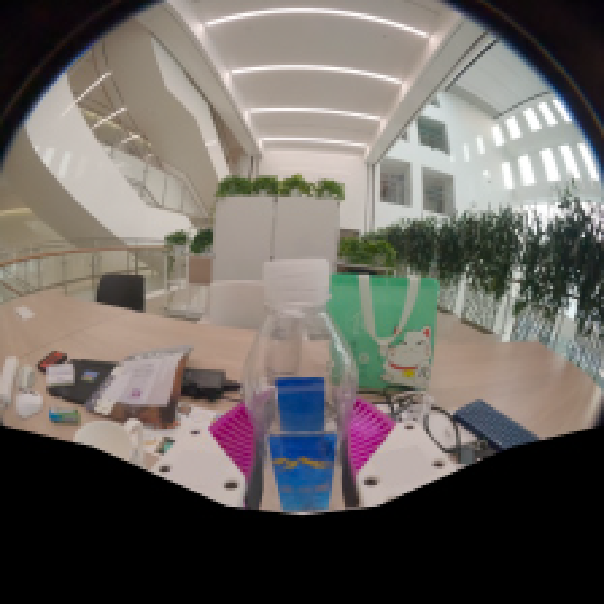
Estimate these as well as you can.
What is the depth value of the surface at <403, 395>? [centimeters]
42.7 cm
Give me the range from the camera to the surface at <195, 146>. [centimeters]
432.3 cm
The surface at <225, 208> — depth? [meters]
2.643 m
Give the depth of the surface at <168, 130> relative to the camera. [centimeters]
352.0 cm
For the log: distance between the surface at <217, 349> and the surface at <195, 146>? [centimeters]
582.6 cm
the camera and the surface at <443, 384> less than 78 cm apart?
yes
